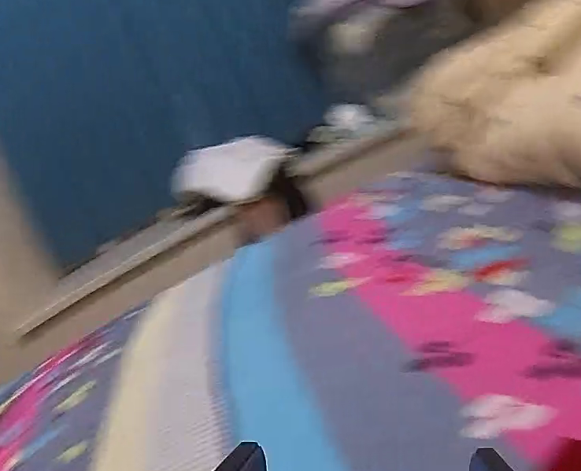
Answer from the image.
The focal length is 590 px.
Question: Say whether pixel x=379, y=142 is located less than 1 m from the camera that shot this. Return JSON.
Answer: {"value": false}

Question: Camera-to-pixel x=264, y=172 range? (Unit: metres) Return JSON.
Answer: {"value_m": 1.86}

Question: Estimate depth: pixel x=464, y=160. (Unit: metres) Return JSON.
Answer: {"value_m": 1.07}

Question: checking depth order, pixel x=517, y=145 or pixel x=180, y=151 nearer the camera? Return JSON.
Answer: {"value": "pixel x=517, y=145"}

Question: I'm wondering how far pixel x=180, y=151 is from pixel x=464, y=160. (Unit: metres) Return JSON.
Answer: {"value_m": 1.59}

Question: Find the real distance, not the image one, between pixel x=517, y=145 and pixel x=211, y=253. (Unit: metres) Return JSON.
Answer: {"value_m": 1.22}

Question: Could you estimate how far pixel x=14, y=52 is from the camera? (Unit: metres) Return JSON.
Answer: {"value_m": 2.29}

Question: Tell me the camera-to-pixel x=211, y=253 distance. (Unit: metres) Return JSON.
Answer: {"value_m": 1.90}

